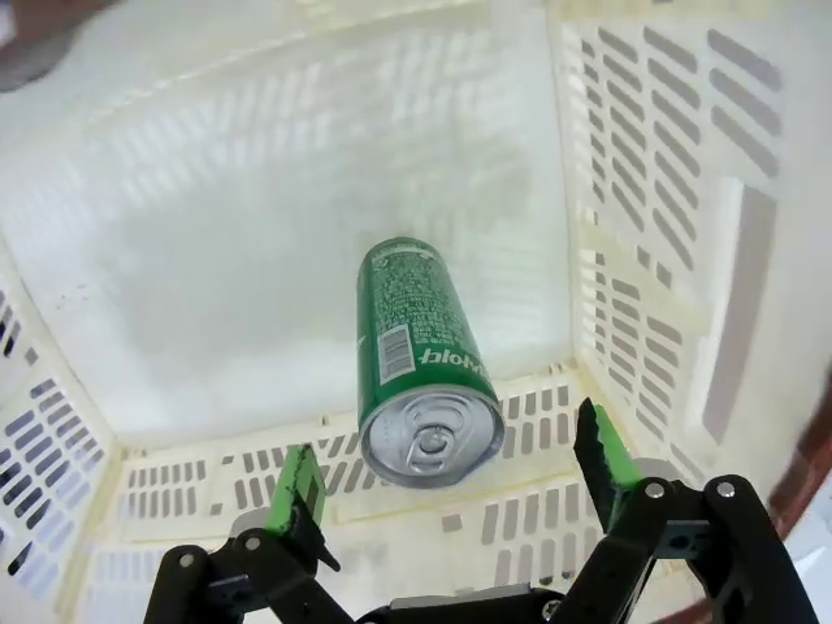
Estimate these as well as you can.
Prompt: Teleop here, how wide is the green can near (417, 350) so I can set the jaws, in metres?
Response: About 0.049 m.

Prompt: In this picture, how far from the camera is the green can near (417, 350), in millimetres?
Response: Approximately 168 mm.

